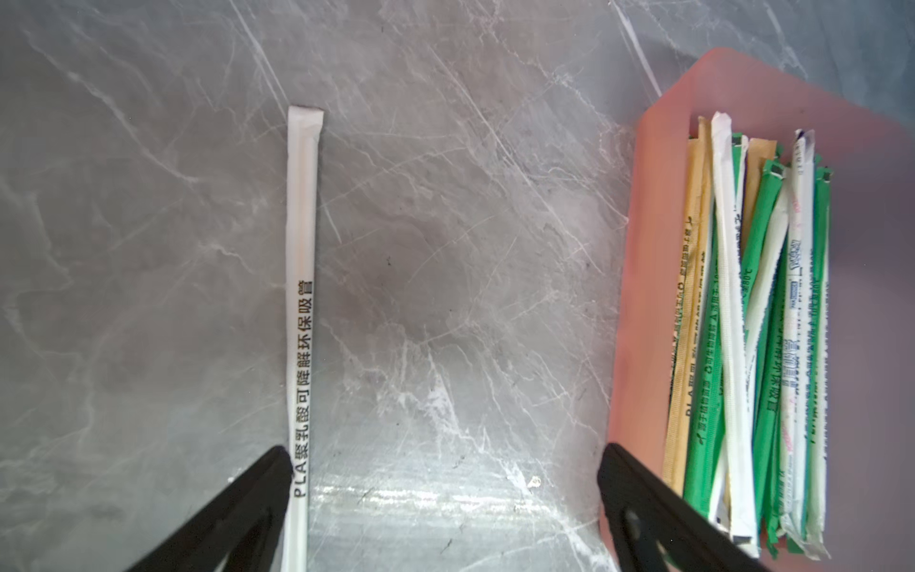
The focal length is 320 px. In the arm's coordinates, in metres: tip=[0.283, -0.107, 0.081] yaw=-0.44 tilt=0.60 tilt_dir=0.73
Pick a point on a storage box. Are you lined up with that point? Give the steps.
Storage box: at (770, 102)
Going straight down, the gripper lands at: (415, 400)
Gap right in the picture ≈ 0.200 m
Gap up in the picture ≈ 0.154 m
Picture right, in the arm's axes = (cos(yaw), sin(yaw)) = (cos(-0.44), sin(-0.44)) = (0.905, -0.426)
Picture up, in the arm's axes = (-sin(yaw), cos(yaw)) = (0.426, 0.905)
Move = gap right × picture right + gap up × picture up = 0.200 × (0.905, -0.426) + 0.154 × (0.426, 0.905) = (0.247, 0.054) m
Target = tip + move = (0.283, -0.107) + (0.247, 0.054) = (0.530, -0.053) m
Distance to move = √(0.247² + 0.054²) = 0.253 m
Lined up (within 0.02 m)? 0.253 ≥ 0.02, so no
